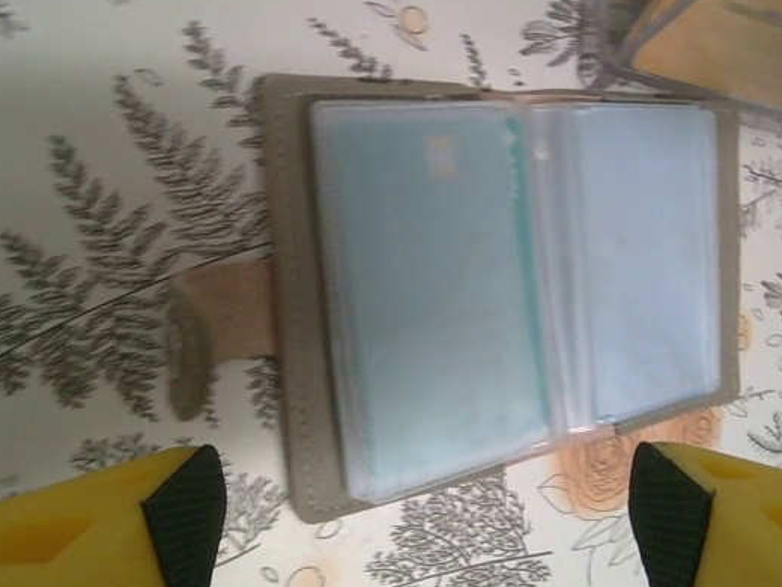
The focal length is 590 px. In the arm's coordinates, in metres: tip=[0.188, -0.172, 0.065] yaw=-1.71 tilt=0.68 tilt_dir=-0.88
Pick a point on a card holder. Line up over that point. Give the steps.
Card holder: at (287, 316)
Where the gripper would land: (322, 410)
Offset right in the image: about -0.008 m
Offset up in the image: about 0.022 m
Image right, in the arm's axes = (cos(yaw), sin(yaw)) = (cos(-1.71), sin(-1.71)) = (-0.139, -0.990)
Image up, in the arm's axes = (-sin(yaw), cos(yaw)) = (0.990, -0.139)
Move = offset right * image right + offset up * image up = -0.008 * (-0.139, -0.990) + 0.022 * (0.990, -0.139) = (0.023, 0.005) m
Target = tip + move = (0.188, -0.172) + (0.023, 0.005) = (0.211, -0.167) m
Length of the move = sqrt(0.023^2 + 0.005^2) = 0.024 m
Lined up already (within 0.02 m)? 0.024 >= 0.02, so no
